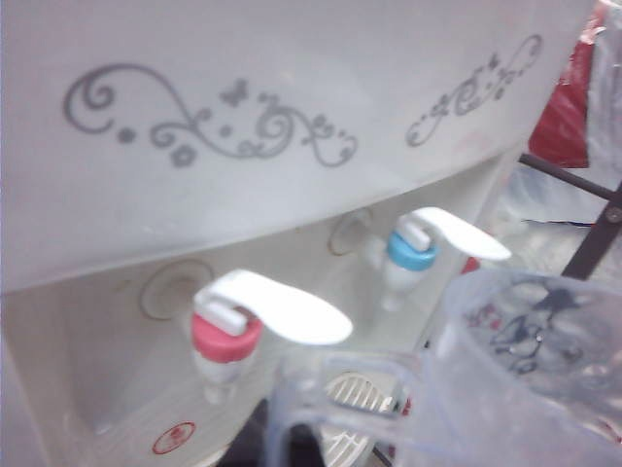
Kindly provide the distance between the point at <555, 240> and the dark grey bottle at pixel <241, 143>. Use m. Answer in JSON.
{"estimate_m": null}

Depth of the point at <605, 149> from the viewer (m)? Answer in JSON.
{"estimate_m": 0.396}

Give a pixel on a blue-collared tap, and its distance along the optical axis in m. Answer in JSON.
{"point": [413, 251], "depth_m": 0.214}

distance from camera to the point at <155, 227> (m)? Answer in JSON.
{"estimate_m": 0.118}

